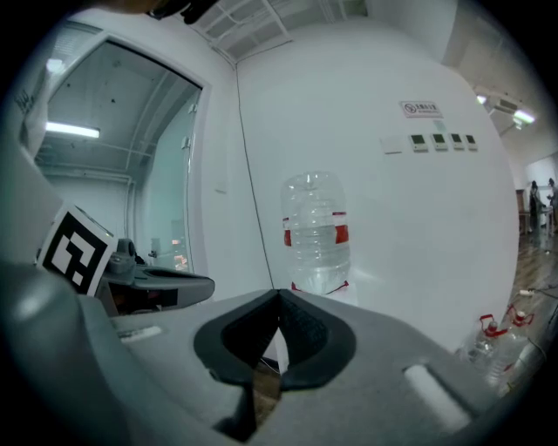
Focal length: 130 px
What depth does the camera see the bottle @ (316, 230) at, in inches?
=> Maybe 16.0 inches.
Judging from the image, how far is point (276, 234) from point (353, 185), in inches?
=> They're about 18.6 inches apart.
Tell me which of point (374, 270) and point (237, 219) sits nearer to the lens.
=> Point (374, 270) is the nearer one.
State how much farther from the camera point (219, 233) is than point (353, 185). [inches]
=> Roughly 9.7 inches farther from the camera.
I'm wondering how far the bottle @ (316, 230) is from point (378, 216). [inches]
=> Looks like 13.9 inches.
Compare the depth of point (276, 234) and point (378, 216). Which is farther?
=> It's point (276, 234).
